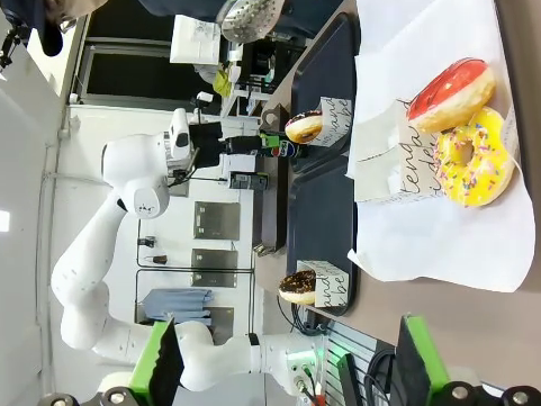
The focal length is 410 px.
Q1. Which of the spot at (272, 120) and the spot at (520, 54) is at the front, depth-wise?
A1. the spot at (520, 54)

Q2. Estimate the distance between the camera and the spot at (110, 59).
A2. 394 cm

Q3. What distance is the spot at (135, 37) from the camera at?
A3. 400 cm

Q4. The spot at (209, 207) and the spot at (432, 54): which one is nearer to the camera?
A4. the spot at (432, 54)

